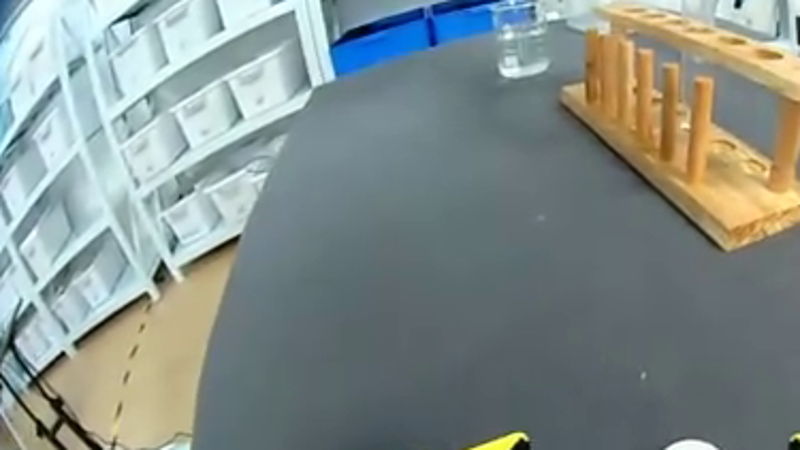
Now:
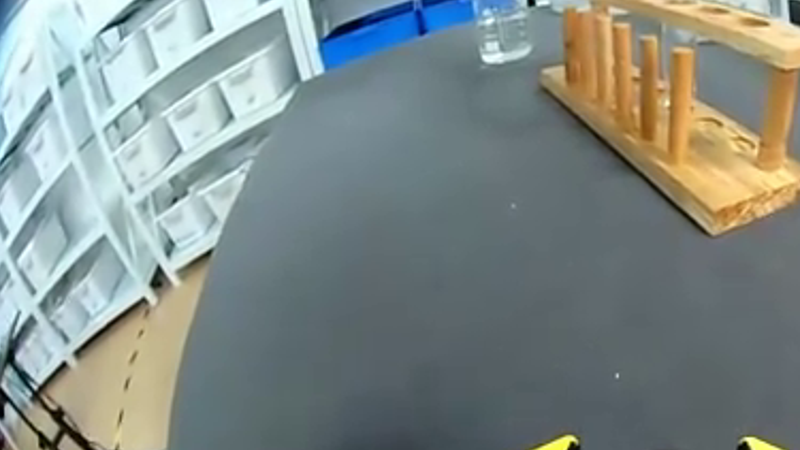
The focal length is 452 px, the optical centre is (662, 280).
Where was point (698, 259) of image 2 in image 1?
[712, 273]
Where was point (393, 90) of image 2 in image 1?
[412, 100]
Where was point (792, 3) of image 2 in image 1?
[799, 21]
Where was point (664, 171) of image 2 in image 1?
[682, 190]
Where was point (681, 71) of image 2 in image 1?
[702, 99]
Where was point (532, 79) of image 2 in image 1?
[551, 96]
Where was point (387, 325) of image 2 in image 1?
[418, 327]
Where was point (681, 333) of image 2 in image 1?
[699, 340]
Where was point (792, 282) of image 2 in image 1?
[799, 296]
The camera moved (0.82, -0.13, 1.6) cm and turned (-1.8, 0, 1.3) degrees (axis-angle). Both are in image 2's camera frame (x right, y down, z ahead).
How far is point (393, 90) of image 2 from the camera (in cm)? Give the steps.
Same point in image 1: (412, 100)
Lens distortion: too large to triangulate
Depth by eye ≈ 38.9 cm
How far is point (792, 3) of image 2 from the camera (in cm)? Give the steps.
Same point in image 1: (799, 21)
Lens distortion: too large to triangulate
Depth by eye ≈ 162.4 cm
